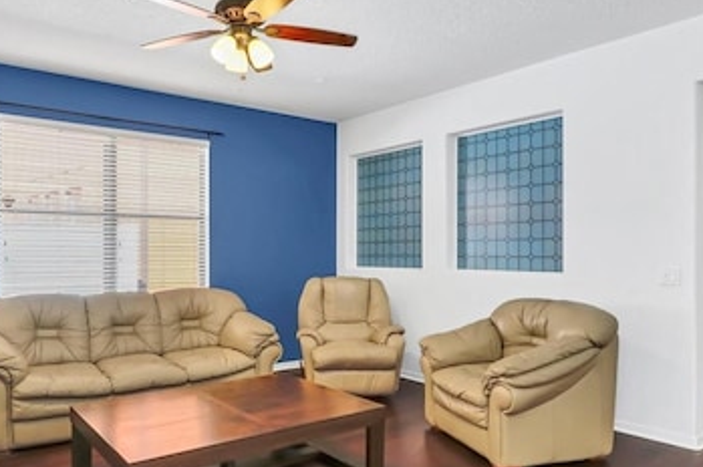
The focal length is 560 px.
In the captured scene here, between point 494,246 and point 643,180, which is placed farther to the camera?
point 494,246

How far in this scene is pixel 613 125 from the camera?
415cm

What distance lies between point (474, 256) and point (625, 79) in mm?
1931

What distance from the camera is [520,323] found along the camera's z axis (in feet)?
13.5

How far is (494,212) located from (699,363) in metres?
2.00

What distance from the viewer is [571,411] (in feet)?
11.0

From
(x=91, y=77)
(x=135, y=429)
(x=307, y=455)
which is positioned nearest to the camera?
(x=135, y=429)

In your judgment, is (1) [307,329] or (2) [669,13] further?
(1) [307,329]

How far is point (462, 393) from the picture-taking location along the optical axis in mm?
3497

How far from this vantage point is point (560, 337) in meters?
3.64

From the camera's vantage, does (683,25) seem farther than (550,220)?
No

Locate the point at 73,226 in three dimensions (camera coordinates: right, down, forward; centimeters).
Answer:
(-242, -5, 476)

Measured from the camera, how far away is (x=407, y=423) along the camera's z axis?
4.14 m

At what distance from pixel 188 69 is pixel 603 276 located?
3.60 m

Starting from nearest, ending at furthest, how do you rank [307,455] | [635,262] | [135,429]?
1. [135,429]
2. [307,455]
3. [635,262]

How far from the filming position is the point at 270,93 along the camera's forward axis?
534 cm

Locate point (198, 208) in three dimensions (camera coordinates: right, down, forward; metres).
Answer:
(-1.53, -0.24, 5.50)

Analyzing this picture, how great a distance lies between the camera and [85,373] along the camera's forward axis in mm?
3767

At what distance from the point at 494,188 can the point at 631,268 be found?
144cm

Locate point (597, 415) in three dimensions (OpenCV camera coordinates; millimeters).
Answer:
(1491, 1121, 3449)

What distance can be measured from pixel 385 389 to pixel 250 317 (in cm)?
132

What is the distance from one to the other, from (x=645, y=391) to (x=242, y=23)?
3.53 meters

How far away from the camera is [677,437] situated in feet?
12.3
